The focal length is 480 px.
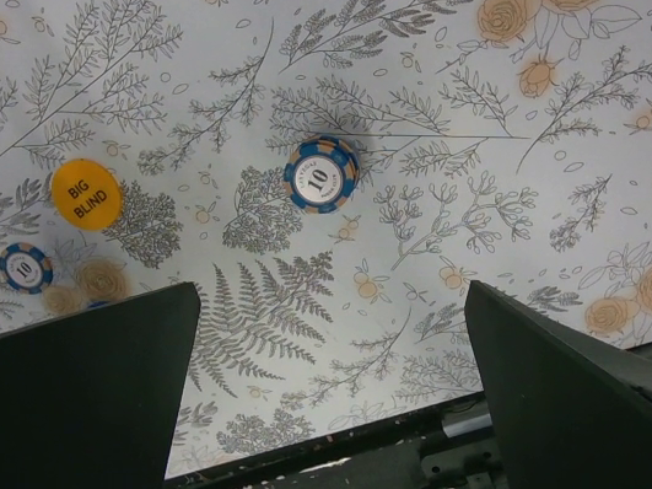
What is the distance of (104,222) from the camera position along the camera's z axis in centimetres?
33.4

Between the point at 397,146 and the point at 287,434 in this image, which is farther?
the point at 287,434

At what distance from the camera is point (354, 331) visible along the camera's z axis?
0.343 m

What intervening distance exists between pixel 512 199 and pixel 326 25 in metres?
0.154

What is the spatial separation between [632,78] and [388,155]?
0.471ft

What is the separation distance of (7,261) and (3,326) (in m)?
0.061

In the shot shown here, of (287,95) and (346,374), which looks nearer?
(287,95)

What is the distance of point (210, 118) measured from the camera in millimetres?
302

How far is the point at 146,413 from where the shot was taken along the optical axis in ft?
0.391

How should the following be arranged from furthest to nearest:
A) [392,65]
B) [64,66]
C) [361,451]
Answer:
[361,451] > [64,66] > [392,65]

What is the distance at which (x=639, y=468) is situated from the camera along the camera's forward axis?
6.9 cm

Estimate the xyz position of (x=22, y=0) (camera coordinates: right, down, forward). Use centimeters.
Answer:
(-18.4, -14.8, 29.1)

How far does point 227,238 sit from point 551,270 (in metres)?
0.216

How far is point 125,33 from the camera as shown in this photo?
0.953 ft

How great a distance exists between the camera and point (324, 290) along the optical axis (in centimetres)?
33.5

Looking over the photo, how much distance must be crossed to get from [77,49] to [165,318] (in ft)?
0.803

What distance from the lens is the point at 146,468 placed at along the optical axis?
0.118 m

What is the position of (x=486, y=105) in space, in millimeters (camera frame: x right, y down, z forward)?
(95, -82, 279)

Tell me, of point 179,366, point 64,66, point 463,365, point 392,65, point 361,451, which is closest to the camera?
point 179,366

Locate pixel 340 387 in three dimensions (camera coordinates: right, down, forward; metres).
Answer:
(0.011, 0.107, 0.361)

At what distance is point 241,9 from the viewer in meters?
0.277

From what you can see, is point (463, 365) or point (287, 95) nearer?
point (287, 95)

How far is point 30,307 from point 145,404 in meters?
0.312
